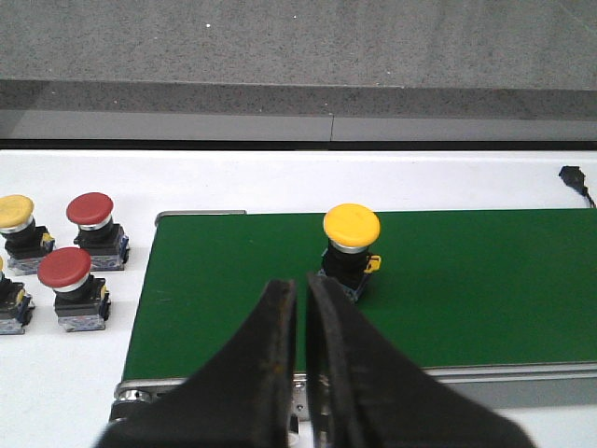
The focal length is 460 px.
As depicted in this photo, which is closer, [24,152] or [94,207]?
[94,207]

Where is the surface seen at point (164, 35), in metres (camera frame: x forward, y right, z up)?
(0.599, -0.175, 0.219)

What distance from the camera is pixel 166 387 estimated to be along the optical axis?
0.30 meters

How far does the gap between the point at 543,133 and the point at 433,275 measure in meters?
0.34

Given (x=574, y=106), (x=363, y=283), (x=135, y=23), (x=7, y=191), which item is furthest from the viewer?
(x=135, y=23)

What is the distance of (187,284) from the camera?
35.5 cm

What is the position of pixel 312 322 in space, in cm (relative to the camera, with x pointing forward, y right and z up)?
(10.9, 0.3, -2.8)

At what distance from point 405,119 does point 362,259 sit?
297 mm

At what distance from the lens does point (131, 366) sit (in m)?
0.31

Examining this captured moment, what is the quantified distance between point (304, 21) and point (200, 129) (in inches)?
8.86

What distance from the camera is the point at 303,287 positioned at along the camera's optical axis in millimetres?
358

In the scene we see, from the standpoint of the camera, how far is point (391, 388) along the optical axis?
0.07 meters

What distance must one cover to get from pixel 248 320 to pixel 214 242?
30.2 centimetres

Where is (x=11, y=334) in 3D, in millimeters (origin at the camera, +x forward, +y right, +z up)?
(389, -243, -111)

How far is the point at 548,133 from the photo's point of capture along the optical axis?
597 mm

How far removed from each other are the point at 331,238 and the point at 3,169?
1.451 feet

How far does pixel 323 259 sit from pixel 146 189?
0.28m

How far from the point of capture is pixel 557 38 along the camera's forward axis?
0.65 metres

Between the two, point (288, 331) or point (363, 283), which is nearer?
point (288, 331)

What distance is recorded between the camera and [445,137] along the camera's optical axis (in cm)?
59.7

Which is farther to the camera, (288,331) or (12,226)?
(12,226)

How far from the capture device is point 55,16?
62.8 cm

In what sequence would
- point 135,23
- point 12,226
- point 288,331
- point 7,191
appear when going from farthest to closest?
point 135,23, point 7,191, point 12,226, point 288,331
